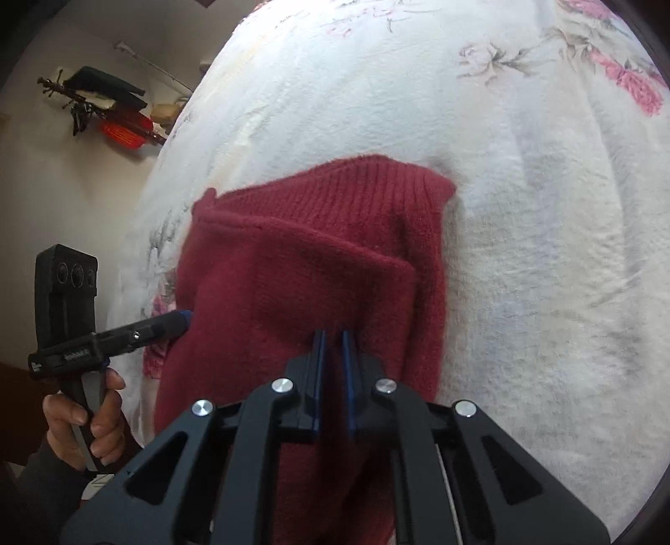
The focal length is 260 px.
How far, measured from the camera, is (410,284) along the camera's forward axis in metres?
0.111

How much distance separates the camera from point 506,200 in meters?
0.111

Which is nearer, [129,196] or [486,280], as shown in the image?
[486,280]

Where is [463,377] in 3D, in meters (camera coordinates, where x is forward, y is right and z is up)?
(0.107, 0.061, -0.049)

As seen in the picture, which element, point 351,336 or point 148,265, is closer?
point 351,336

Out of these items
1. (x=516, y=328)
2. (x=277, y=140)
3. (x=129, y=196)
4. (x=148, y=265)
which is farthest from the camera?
(x=129, y=196)

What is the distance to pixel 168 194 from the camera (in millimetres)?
408

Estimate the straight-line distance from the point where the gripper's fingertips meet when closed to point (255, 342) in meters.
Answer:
0.046

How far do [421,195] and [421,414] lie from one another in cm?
9.7

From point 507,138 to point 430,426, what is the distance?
15.8 centimetres

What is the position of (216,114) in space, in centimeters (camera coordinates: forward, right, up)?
(41.1, -24.9, 33.1)

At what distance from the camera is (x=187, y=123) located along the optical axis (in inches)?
20.95

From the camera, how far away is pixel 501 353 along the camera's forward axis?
3.86 inches

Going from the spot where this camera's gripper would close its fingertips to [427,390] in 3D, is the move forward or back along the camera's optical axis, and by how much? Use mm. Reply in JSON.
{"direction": "back", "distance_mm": 28}

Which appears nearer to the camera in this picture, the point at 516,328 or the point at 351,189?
the point at 516,328

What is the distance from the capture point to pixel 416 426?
0.187ft

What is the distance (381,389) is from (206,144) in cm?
47.2

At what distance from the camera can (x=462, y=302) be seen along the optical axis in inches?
4.56

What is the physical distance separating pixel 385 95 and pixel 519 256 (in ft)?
0.563

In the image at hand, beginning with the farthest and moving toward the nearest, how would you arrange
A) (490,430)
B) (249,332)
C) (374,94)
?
(374,94) → (249,332) → (490,430)

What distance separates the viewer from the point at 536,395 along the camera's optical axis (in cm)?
8.2

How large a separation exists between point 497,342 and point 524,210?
6.9 centimetres

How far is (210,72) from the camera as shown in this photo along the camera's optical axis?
2.039 ft

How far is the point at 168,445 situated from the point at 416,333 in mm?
104

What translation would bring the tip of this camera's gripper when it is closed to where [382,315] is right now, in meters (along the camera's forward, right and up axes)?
(-0.019, 0.018, 0.019)

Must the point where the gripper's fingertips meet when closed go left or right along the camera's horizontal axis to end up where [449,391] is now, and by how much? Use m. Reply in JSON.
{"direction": "right", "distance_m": 0.054}

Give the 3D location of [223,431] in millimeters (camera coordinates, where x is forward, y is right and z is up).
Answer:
(62, -34, -47)
